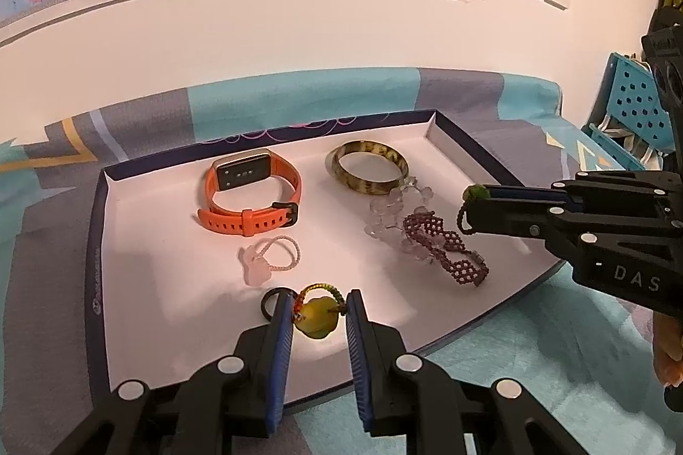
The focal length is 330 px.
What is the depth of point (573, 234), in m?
0.11
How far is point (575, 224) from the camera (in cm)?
10.5
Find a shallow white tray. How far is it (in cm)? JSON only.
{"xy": [142, 290], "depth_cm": 17.2}
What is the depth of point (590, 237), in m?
0.09
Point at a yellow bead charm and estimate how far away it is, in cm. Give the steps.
Position in the image: (314, 314)
Edges: (296, 299), (338, 320)
Apparent size = sqrt((338 - 296)**2 + (320 - 299)**2) = 47 px
Real size ~ 1.8 cm
Depth = focal length * real size / apparent size = 330 * 1.8 / 47 = 12.6 cm
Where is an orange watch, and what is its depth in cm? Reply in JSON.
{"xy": [255, 193], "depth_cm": 23.6}
